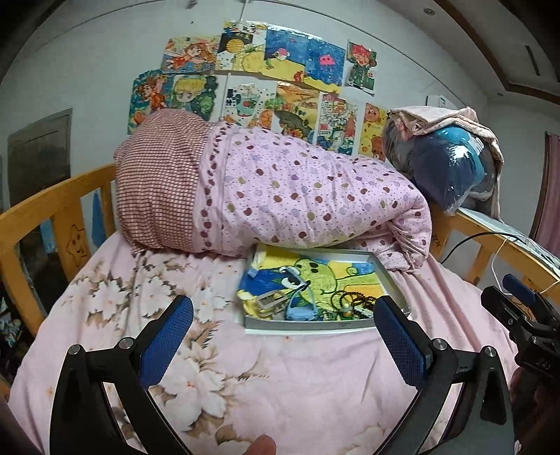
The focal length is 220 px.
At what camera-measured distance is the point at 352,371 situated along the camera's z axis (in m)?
0.285

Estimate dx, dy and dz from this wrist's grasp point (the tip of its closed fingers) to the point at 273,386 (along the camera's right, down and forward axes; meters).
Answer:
(-0.011, 0.180, 0.123)

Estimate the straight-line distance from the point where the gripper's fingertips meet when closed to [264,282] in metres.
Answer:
0.359

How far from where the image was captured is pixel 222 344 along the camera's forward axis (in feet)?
1.021

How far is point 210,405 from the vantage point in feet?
0.680

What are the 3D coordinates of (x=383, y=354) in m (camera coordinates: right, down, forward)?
(0.185, 0.215, 0.315)

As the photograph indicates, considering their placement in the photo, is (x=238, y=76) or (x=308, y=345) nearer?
(x=308, y=345)

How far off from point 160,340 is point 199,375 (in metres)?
0.246

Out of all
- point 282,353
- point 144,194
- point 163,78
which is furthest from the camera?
point 163,78

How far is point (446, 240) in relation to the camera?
588mm

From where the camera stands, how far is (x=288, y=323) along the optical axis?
349 millimetres

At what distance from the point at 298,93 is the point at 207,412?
1.324 metres

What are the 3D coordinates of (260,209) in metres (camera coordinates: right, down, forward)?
(-0.046, -0.058, 0.475)

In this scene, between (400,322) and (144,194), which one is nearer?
(400,322)

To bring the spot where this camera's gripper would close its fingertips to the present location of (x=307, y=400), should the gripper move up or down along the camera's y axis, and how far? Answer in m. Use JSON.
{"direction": "down", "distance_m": 0.196}

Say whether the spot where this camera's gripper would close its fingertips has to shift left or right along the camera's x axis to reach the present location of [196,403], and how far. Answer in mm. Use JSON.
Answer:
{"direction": "left", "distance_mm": 112}

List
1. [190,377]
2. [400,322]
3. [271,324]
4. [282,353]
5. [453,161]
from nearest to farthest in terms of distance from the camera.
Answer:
[400,322]
[190,377]
[282,353]
[271,324]
[453,161]

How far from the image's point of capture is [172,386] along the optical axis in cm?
21.3

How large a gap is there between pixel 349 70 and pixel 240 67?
66.7 cm

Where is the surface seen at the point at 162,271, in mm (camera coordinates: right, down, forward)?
(-276, 83, 440)

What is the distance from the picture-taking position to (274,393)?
242 mm

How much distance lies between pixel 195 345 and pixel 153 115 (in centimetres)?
66.8

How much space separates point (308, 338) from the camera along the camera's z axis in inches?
13.81

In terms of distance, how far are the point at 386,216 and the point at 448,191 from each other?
0.255 meters

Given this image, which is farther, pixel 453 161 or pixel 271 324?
pixel 453 161

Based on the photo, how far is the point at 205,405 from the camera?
0.672 feet

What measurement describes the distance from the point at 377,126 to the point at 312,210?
1.143 meters
